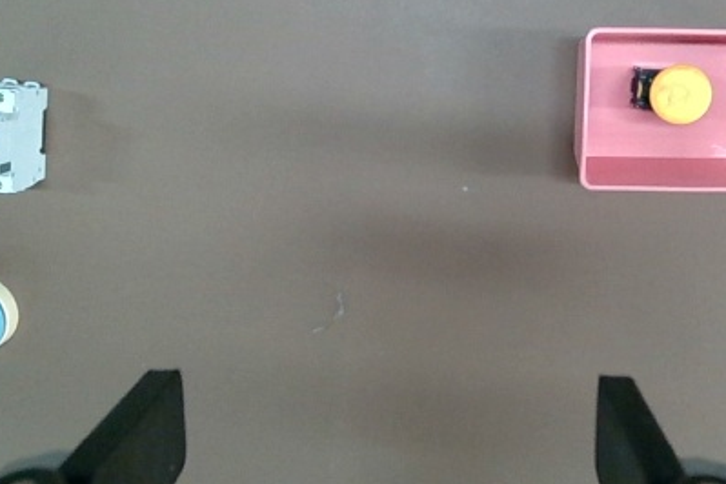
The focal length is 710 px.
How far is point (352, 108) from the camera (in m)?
0.541
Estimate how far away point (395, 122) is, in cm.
54.3
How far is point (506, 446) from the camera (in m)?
0.589
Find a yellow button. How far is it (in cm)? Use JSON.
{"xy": [683, 90], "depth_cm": 45.3}
